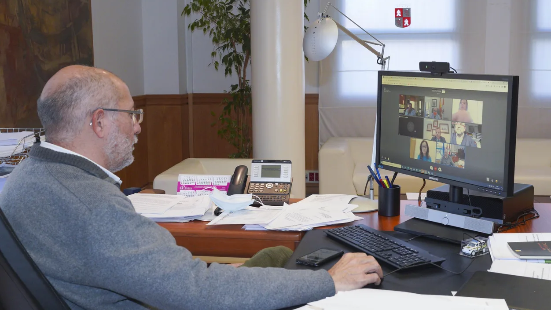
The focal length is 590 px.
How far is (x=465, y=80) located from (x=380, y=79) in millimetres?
380

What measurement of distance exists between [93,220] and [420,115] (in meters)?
1.13

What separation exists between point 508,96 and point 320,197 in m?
0.87

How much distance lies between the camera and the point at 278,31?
367cm

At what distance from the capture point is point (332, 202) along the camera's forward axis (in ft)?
7.28

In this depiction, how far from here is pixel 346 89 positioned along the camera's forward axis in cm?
566

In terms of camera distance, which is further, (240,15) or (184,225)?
(240,15)

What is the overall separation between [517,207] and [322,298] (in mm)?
975

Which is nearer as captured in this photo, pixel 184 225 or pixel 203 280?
pixel 203 280

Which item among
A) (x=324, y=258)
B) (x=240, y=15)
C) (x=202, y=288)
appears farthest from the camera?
(x=240, y=15)

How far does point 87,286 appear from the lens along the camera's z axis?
4.54 ft

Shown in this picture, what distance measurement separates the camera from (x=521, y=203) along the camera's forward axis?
1.96m

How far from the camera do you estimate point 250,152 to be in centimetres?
572

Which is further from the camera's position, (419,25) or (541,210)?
(419,25)

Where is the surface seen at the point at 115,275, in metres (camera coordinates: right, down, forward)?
(-0.33, 0.25, 1.27)

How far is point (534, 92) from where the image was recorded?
5.42 m

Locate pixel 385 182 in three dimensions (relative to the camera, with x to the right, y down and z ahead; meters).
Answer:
(0.40, 0.10, 2.13)

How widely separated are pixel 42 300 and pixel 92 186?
0.25 m

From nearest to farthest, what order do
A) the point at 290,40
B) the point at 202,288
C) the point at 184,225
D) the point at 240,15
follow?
1. the point at 202,288
2. the point at 184,225
3. the point at 290,40
4. the point at 240,15

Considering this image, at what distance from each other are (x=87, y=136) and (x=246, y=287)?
0.56 meters

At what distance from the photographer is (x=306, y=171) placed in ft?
19.5

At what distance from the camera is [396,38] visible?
18.1ft

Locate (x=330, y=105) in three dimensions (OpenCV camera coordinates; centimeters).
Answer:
(53, -48, 570)
